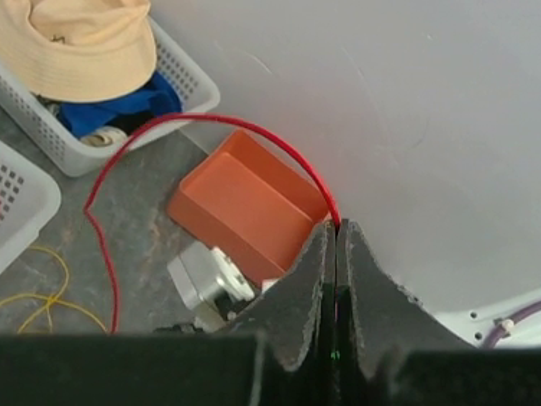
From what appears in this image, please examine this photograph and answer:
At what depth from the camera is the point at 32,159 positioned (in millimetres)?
758

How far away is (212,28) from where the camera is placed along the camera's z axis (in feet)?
2.770

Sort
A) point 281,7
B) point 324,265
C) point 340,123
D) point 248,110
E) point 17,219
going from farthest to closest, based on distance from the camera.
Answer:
1. point 248,110
2. point 340,123
3. point 281,7
4. point 17,219
5. point 324,265

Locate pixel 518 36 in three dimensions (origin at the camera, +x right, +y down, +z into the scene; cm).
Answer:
(30.7, -20.6, 65.3)

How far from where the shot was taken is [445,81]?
2.383 feet

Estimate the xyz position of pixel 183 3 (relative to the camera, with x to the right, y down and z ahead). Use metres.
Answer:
(-0.129, -0.299, 0.844)

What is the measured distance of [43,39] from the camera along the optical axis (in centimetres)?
70.8

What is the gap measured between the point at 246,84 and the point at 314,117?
118 millimetres

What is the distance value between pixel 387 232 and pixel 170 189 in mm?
345

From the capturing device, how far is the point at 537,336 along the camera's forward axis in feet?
1.437

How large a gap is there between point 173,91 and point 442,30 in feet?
1.316

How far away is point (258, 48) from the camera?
0.828 metres

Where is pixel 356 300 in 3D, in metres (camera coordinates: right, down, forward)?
(0.014, 0.015, 0.091)

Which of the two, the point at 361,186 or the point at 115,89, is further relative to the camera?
the point at 361,186

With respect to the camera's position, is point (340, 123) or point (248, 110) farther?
point (248, 110)

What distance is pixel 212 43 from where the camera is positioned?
0.859 metres

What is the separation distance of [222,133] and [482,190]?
0.420 metres

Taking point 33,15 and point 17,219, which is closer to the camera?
point 17,219

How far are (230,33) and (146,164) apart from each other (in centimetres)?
22.9

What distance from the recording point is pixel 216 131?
0.930 meters

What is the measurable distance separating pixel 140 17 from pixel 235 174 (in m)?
0.278

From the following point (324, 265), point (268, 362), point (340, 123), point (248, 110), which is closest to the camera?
point (268, 362)

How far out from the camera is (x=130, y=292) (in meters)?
0.718
